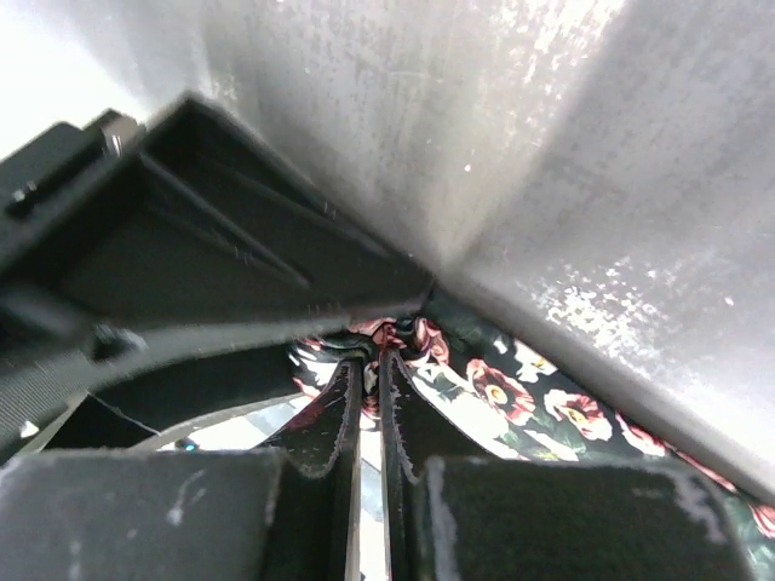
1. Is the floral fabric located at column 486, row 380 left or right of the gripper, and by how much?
Right 0.034 metres
